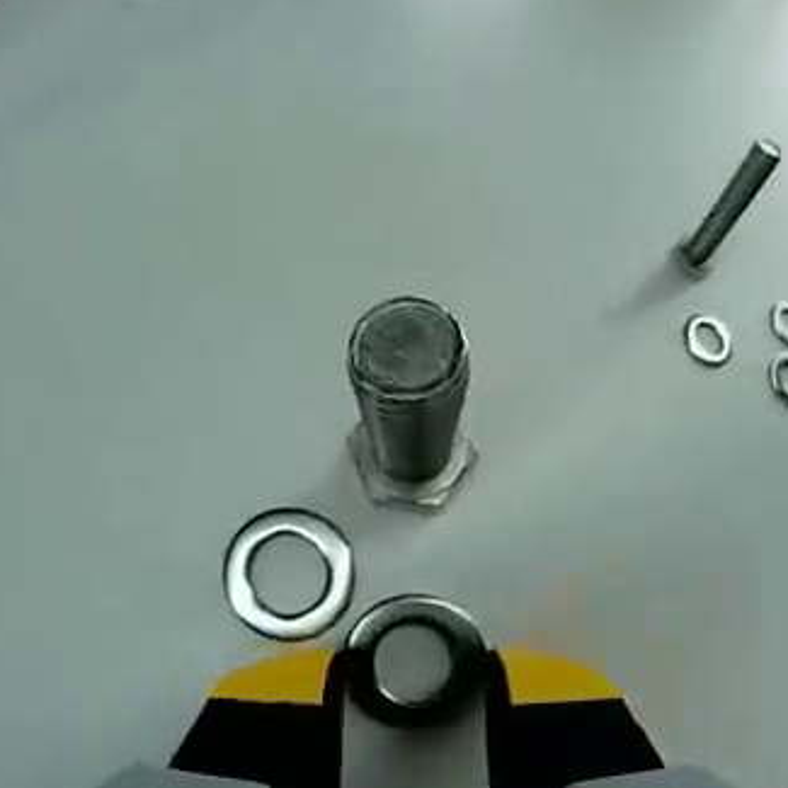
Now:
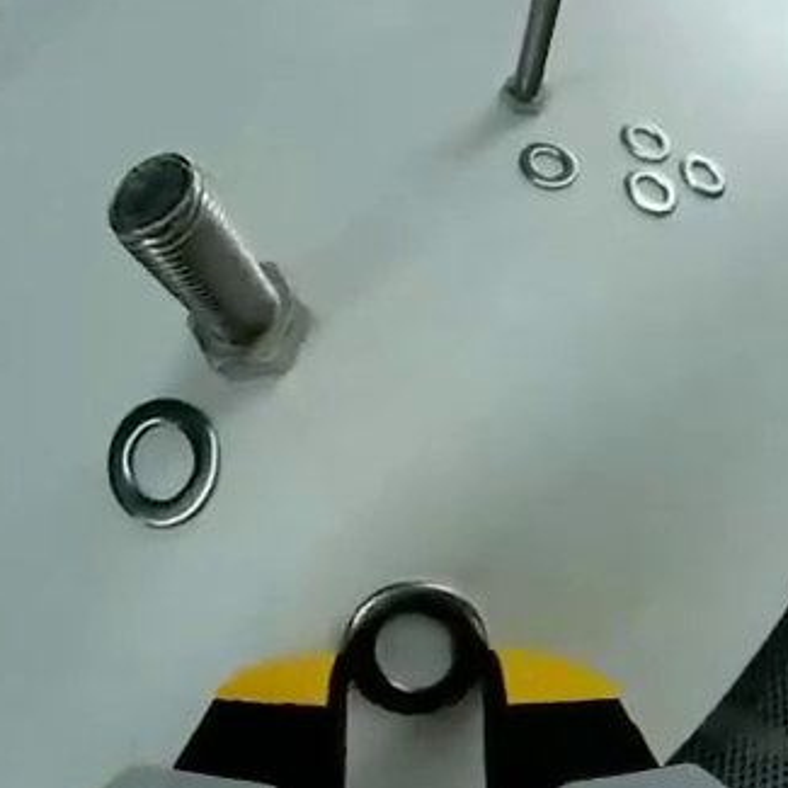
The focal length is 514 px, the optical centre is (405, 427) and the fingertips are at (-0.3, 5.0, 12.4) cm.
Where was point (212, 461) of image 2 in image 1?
[344, 583]
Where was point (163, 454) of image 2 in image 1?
[293, 566]
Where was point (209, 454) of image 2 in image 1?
[342, 576]
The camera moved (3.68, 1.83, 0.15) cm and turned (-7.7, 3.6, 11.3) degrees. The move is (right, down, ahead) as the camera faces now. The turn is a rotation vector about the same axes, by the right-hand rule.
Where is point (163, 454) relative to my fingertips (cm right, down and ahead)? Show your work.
Same point in image 1: (293, 566)
Lens distortion: too large to triangulate
Estimated depth ≈ 13.8 cm
Right of the camera ≈ -7.1 cm
Down from the camera ≈ 0.8 cm
From the fingertips = (right, down, depth) − fingertips = (-7.1, 0.8, 13.8) − (-0.3, 5.0, 12.4) = (-6.8, -4.2, 1.4) cm
If I closed now, would that point be between the fingertips? no
